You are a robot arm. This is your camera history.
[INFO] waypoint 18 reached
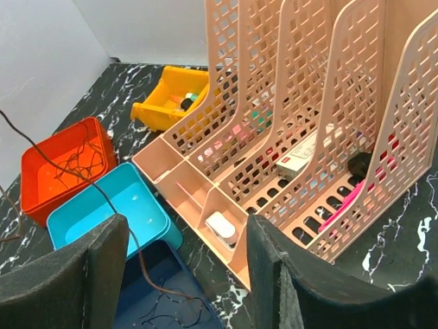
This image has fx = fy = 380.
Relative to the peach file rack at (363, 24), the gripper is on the left.
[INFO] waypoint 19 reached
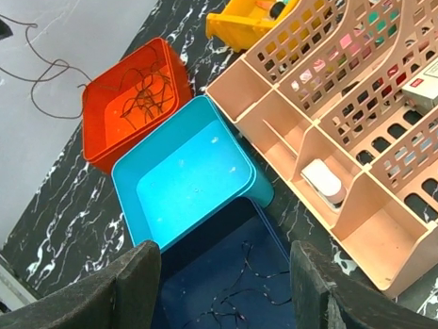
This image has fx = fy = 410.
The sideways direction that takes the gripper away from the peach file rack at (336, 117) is left.
